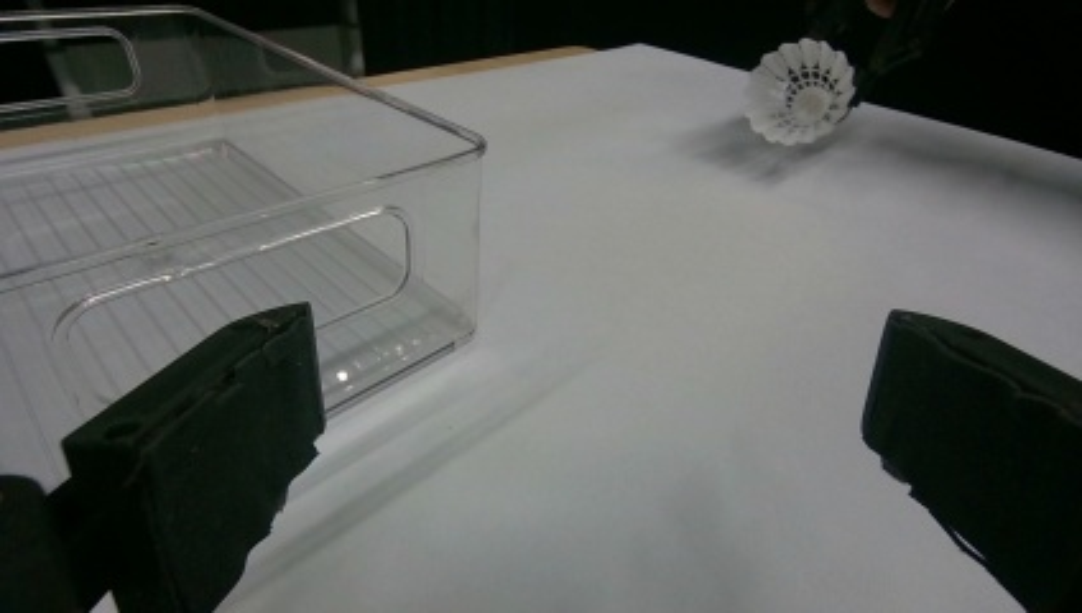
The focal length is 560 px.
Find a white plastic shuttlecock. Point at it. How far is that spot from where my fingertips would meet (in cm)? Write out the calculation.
Where the fingertips would meet: at (588, 343), depth ~ 11.4 cm
White plastic shuttlecock: at (802, 90), depth ~ 37.5 cm
Forward = object depth - fingertip depth = 37.5 - 11.4 = 26.1 cm
Right of the fingertips ~ 16.8 cm
Down from the fingertips ~ -15.5 cm
Straight-line distance = sqrt(forward**2 + right**2 + down**2) = sqrt(26.1**2 + 16.8**2 + (-15.5)**2) = 34.7 cm
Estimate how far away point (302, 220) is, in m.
0.140
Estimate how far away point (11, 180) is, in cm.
29.1
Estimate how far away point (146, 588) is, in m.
0.057
